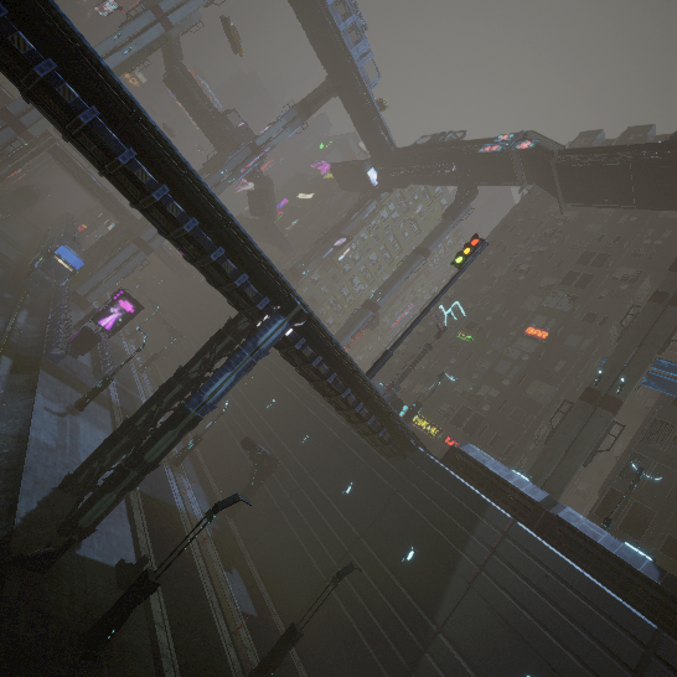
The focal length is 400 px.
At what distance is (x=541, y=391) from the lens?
34486 mm

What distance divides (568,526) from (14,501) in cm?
2253

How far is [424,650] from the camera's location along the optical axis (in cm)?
1813

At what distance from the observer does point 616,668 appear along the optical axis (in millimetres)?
14470

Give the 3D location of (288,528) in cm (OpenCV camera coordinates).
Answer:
(-312, 1190, 2577)

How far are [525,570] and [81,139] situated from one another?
2341cm

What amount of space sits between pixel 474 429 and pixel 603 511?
10628 millimetres

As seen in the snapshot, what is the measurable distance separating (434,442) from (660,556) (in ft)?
56.4

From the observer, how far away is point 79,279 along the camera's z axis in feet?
175

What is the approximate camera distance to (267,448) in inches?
1241

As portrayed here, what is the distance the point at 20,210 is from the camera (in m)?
59.3

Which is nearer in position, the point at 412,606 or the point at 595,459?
the point at 412,606

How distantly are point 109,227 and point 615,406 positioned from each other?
73.4 metres

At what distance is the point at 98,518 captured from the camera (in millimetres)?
15379

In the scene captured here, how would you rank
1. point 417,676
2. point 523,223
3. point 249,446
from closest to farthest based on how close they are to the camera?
point 417,676
point 249,446
point 523,223

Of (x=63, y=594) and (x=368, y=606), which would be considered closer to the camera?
(x=63, y=594)

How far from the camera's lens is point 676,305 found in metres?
25.5

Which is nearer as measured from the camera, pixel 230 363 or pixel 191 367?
pixel 230 363

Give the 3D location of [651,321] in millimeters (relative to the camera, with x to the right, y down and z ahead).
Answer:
(21249, -1179, 26142)

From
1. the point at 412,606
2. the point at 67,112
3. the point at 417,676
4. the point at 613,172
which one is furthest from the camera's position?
the point at 613,172

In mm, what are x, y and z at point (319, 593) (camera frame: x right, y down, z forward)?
(-993, 13615, 22105)

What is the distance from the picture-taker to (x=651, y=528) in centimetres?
2372

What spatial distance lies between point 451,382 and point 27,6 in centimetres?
3766
